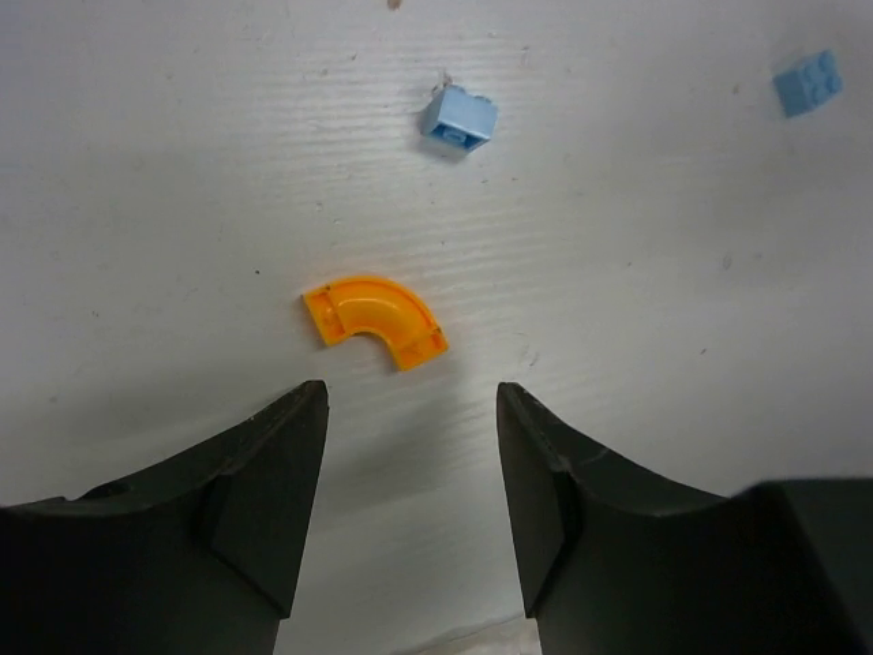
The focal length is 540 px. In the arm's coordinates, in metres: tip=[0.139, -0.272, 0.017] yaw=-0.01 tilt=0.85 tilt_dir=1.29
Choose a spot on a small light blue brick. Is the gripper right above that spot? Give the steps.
Small light blue brick: pixel (808, 85)
Going straight down, the gripper lands at: (406, 384)
Offset right in the picture ≈ 0.143 m
Offset up in the picture ≈ 0.099 m
Picture right, in the arm's axes = (cos(yaw), sin(yaw)) = (cos(-0.01), sin(-0.01)) = (1.000, -0.010)
Picture up, in the arm's axes = (-sin(yaw), cos(yaw)) = (0.010, 1.000)
Move = offset right × picture right + offset up × picture up = 0.143 × (1.000, -0.010) + 0.099 × (0.010, 1.000) = (0.144, 0.098) m
New position = tip + move = (0.139, -0.272) + (0.144, 0.098) = (0.283, -0.174) m
Distance to move = √(0.144² + 0.098²) = 0.174 m
Lined up (within 0.02 m)? 0.174 ≥ 0.02, so no
